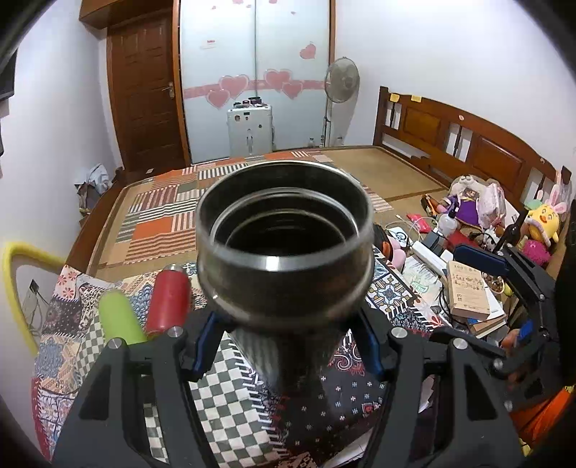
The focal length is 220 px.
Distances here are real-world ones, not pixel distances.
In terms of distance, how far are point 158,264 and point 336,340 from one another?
0.690 m

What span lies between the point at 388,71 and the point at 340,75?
0.407 meters

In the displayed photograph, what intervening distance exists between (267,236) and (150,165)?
2876mm

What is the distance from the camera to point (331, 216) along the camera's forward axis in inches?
4.56

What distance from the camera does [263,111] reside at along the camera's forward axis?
1572mm

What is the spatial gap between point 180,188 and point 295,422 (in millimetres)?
1104

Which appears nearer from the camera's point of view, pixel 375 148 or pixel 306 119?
pixel 375 148

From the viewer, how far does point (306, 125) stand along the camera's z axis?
7.057ft

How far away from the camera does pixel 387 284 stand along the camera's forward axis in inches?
13.23

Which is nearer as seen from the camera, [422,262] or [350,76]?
[422,262]

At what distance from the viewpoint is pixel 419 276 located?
559 mm

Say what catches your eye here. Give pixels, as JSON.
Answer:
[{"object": "black cup", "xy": [284, 252]}]

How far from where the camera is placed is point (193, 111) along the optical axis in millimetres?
1690

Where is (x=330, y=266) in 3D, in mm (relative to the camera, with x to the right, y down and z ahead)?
(12, 10, 63)

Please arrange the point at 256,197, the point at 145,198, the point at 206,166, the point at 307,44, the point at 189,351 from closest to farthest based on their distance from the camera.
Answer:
1. the point at 189,351
2. the point at 256,197
3. the point at 145,198
4. the point at 206,166
5. the point at 307,44

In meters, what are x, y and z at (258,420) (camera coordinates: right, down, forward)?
(-0.033, 0.209, 0.178)

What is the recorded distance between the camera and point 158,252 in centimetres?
66.4

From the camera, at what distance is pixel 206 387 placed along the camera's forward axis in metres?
0.207
